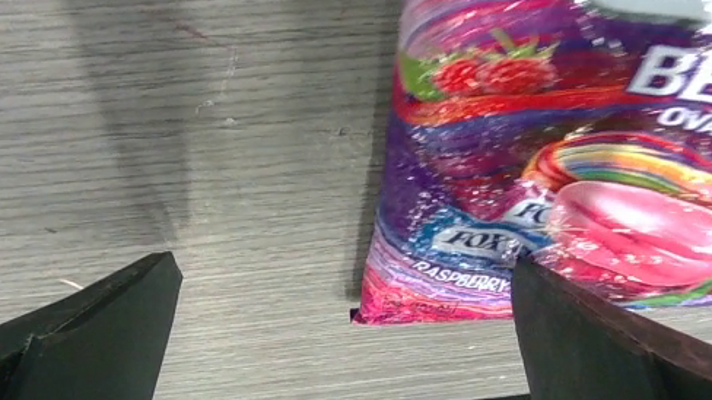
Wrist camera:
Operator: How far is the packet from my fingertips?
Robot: About 7.6 centimeters
